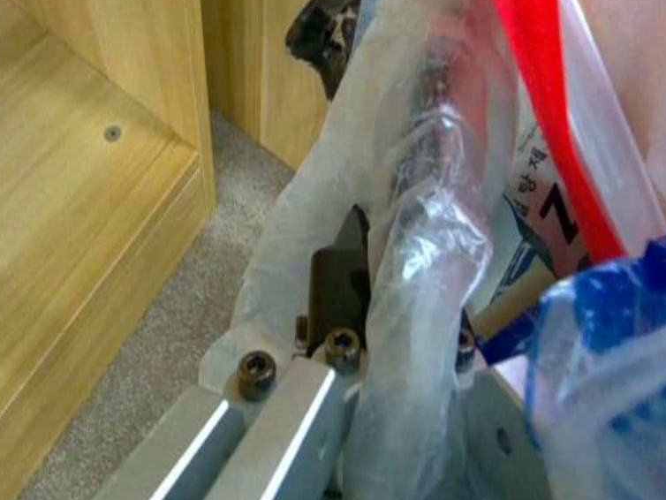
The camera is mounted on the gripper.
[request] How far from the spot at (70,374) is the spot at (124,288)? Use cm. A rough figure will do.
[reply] 6 cm
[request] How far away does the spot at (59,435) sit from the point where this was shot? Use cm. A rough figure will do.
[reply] 36 cm
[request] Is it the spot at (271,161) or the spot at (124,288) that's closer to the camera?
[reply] The spot at (124,288)
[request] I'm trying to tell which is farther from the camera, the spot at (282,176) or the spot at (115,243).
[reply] The spot at (282,176)
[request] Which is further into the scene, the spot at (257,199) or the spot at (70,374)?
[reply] The spot at (257,199)
